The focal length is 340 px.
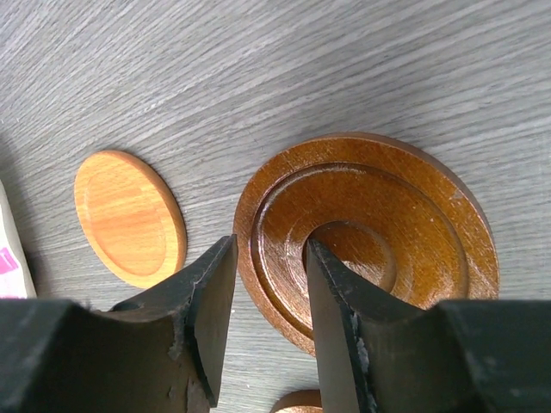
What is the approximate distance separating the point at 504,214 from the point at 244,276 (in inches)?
4.33

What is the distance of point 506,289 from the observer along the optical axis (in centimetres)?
12.4

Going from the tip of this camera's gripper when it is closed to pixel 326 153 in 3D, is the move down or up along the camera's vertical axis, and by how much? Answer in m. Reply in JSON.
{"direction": "up", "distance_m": 0.037}

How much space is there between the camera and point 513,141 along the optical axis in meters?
0.108

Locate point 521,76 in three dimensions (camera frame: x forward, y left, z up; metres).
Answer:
(0.102, -0.074, 0.040)

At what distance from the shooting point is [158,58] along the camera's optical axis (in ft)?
0.526

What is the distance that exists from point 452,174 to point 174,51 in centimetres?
13.0

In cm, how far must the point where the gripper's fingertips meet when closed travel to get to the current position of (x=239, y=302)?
5.9

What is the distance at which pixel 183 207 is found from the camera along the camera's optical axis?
0.611ft

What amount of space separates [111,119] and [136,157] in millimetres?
25

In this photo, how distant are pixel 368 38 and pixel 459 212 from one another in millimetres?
67

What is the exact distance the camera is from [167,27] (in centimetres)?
15.2

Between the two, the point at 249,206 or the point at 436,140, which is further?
the point at 249,206

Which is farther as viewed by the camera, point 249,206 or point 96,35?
point 96,35

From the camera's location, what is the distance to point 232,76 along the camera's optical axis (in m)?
0.146

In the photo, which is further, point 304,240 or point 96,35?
point 96,35

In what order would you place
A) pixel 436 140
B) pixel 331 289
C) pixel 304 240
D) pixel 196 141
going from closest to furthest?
pixel 331 289 → pixel 436 140 → pixel 304 240 → pixel 196 141

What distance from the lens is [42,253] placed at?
0.929 ft

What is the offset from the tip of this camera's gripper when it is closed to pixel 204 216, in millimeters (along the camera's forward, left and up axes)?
(32, 36, 12)

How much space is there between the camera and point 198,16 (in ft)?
0.471

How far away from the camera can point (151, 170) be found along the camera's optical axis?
18.5 centimetres

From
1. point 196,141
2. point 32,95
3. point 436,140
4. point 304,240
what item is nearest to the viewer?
point 436,140

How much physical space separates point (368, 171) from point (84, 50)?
166 mm

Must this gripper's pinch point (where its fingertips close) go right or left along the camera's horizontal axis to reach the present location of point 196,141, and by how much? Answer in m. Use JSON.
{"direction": "left", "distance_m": 0.037}

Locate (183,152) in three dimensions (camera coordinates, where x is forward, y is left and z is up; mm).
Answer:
(173, 48, 27)

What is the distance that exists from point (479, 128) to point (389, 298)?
0.227 feet

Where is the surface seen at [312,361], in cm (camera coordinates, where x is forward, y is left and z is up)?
(18.2, -1.9, -8.4)
